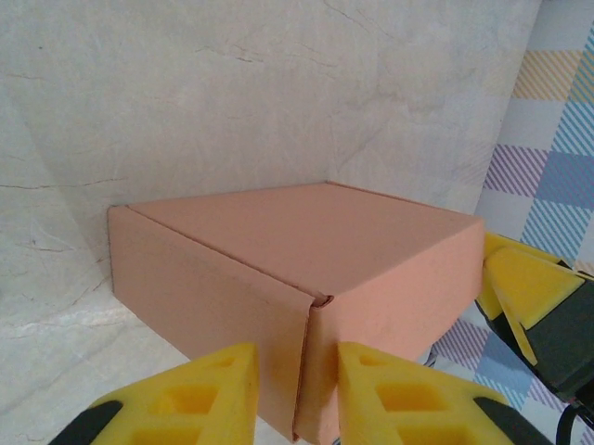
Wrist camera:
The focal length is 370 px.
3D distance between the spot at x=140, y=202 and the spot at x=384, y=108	8.3 inches
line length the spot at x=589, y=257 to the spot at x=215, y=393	29.3 inches
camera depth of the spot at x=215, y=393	2.7 inches
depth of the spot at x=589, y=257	23.8 inches
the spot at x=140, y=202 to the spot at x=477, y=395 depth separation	3.5 inches
